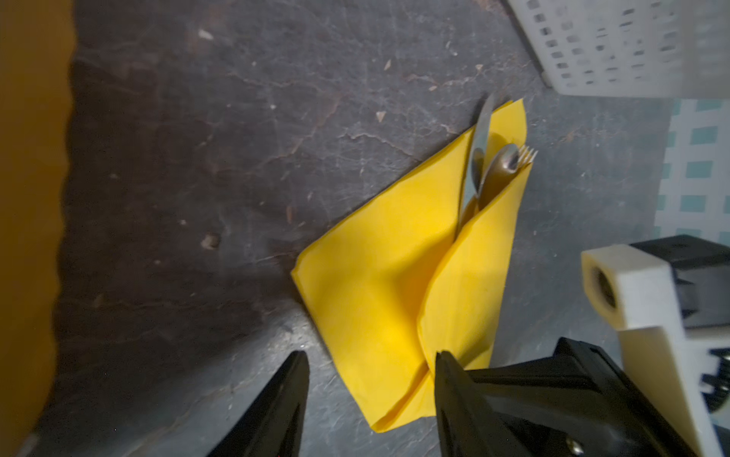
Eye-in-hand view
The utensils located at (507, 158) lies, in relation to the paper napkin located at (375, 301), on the right side of it in the image.
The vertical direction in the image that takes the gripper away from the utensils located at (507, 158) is down.
